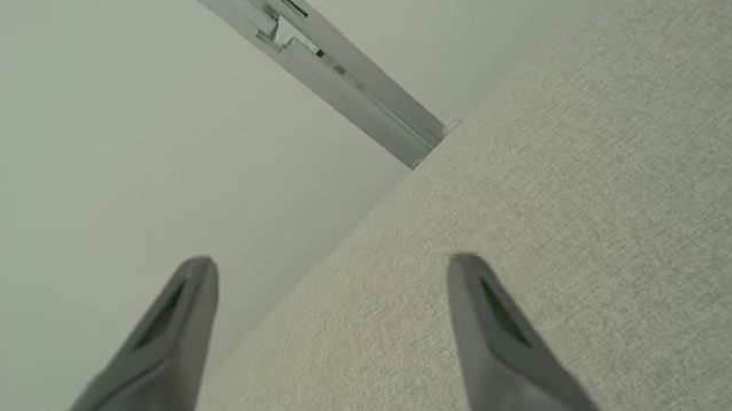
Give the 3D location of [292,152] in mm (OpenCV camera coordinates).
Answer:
(-97, -69, 753)

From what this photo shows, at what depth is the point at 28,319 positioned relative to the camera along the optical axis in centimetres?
85.1

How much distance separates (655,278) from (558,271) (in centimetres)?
4.5

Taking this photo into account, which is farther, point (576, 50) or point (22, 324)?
point (22, 324)

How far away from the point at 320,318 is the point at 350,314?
0.044m

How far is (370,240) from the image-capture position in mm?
446

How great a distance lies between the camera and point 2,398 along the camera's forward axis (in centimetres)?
92.7

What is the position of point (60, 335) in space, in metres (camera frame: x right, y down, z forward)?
(-0.494, 0.211, 0.872)

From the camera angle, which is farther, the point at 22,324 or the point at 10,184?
the point at 22,324

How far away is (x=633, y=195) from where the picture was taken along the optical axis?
10.18 inches

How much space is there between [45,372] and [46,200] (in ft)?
1.120

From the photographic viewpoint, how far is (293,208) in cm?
79.4

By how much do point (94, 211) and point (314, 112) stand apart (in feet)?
1.126

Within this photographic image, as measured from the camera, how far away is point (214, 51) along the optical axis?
0.681 m

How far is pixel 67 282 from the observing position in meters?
0.824

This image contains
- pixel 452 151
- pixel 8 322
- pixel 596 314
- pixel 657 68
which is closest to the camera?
pixel 596 314

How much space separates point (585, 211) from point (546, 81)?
5.36 inches

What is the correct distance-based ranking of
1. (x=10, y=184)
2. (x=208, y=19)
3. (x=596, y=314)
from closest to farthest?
(x=596, y=314)
(x=208, y=19)
(x=10, y=184)

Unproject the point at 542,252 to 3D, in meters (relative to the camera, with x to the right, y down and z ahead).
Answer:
(0.084, 0.023, 0.280)

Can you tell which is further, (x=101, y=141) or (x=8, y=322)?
(x=8, y=322)

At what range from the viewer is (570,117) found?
33.0 cm

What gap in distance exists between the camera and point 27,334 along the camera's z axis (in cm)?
86.4

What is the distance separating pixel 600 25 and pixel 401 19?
351mm
